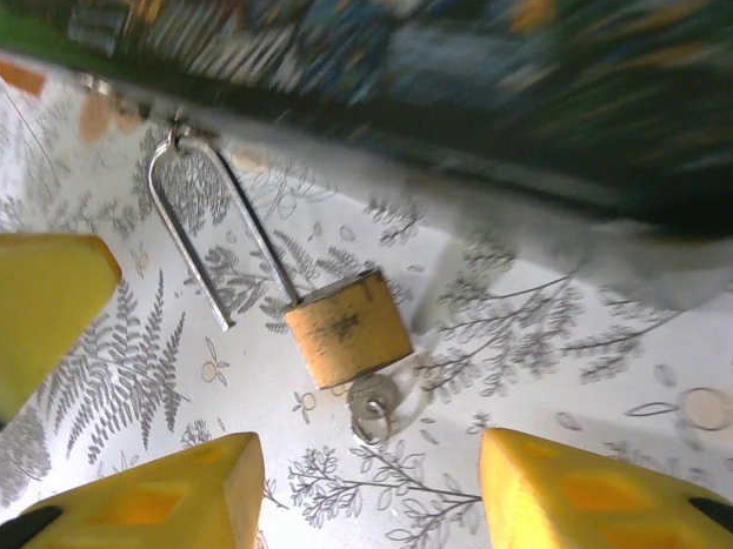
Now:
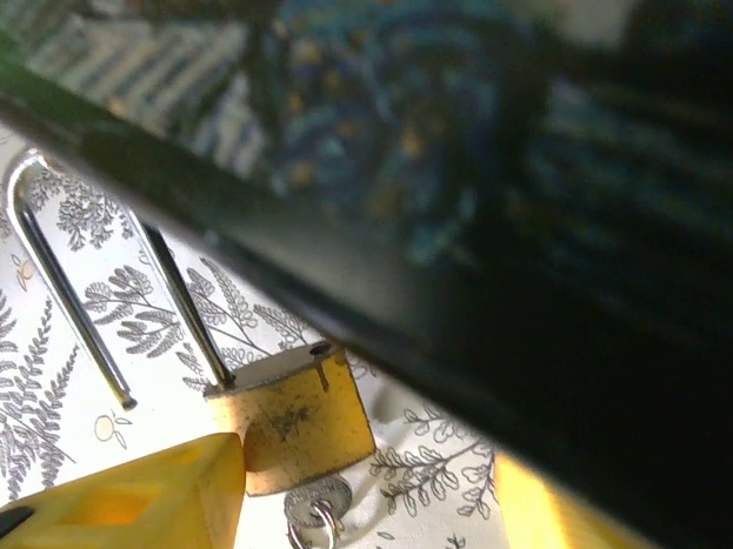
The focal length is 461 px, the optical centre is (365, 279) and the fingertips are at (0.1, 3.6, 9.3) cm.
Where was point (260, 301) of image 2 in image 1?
[320, 257]
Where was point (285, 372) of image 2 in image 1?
[339, 288]
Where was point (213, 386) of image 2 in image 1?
[288, 304]
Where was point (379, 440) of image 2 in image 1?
[418, 347]
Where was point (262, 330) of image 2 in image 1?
[323, 279]
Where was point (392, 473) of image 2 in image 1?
[429, 372]
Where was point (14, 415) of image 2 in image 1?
[141, 372]
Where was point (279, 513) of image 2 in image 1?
[343, 407]
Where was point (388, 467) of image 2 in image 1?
[426, 368]
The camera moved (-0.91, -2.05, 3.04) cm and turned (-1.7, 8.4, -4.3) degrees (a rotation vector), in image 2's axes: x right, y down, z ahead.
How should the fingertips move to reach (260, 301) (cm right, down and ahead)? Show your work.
Match in image 1: (320, 257)
Lens distortion: small
With the camera's turn undone = (320, 257) rotated by (1.7, -8.4, 4.3) degrees = (253, 237)
Disparity in y = 237 - 301 = -64 px
Pixels from centre = 237 - 279 = -42 px
Depth = (focal length * move down - pixels from centre * move ahead) / disparity = (461 * (-2.05) - (-42) * 3.04) / (-64) = (-945.05 - (-127.68)) / (-64) = -817.37 / (-64) = 12.8 cm
Right of the camera = (x - centre x) * depth / focal length = (260 - 365) * 12.8 / 461 = -2.9 cm
Down from the camera = (y - centre y) * depth / focal length = (301 - 279) * 12.8 / 461 = 0.6 cm
From the fingertips = (right, down, depth) - fingertips = (-2.9, 0.6, 12.8) - (0.1, 3.6, 9.3) = (-3.0, -3.0, 3.5) cm
Between the fingers? no
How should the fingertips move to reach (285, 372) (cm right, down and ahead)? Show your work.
Match in image 1: (339, 288)
Lens distortion: small
With the camera's turn undone = (339, 288) rotated by (1.7, -8.4, 4.3) degrees = (270, 270)
Disparity in y = 270 - 372 = -102 px
Pixels from centre = 270 - 279 = -9 px
Depth = (focal length * move down - pixels from centre * move ahead) / disparity = (461 * (-2.05) - (-9) * 3.04) / (-102) = (-945.05 - (-27.36)) / (-102) = -917.69 / (-102) = 9.0 cm
Right of the camera = (x - centre x) * depth / focal length = (285 - 365) * 9.0 / 461 = -1.6 cm
Down from the camera = (y - centre y) * depth / focal length = (372 - 279) * 9.0 / 461 = 1.8 cm
From the fingertips = (right, down, depth) - fingertips = (-1.6, 1.8, 9.0) - (0.1, 3.6, 9.3) = (-1.7, -1.8, -0.3) cm
Between the fingers? maybe
